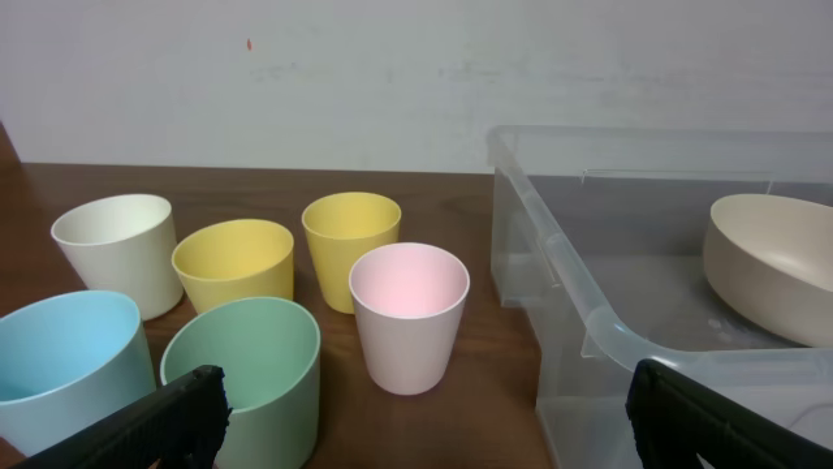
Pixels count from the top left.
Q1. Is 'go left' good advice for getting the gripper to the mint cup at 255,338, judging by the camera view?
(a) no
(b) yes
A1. b

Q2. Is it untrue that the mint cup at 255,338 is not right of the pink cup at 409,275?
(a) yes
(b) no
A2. b

